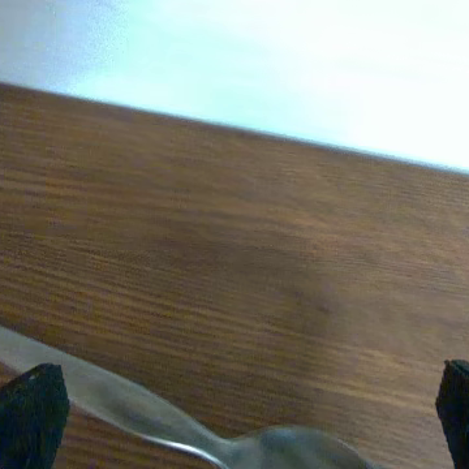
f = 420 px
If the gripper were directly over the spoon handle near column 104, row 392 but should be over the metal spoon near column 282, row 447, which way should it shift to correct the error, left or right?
Right
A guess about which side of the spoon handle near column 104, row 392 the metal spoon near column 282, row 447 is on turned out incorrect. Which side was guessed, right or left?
Left
